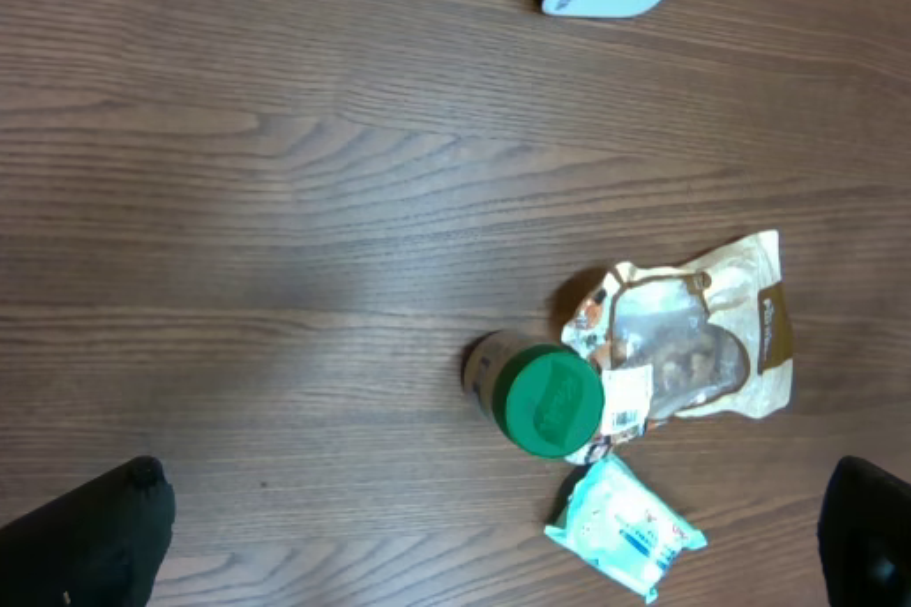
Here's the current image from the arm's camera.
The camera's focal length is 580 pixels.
[INFO] width (the dark green lid): 0.067 m
[INFO] estimated depth of the dark green lid: 0.338 m
